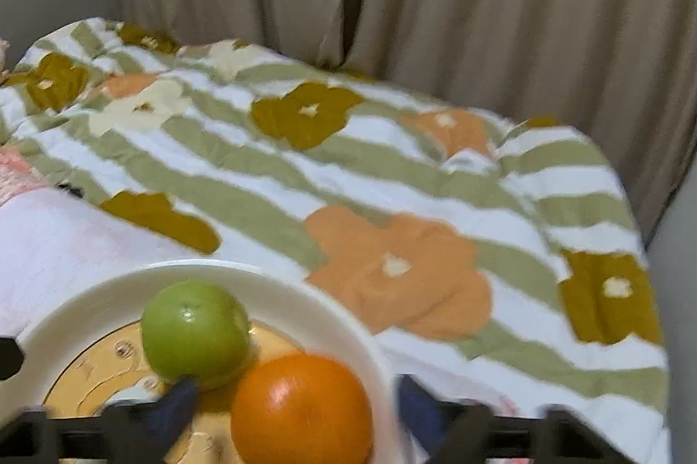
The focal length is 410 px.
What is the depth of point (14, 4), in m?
0.910
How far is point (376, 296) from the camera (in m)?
0.502
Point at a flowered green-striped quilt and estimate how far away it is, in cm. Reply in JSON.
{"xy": [481, 240], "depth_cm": 56.1}
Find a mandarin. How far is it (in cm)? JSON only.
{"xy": [301, 423], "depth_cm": 12.5}
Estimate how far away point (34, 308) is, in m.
0.237
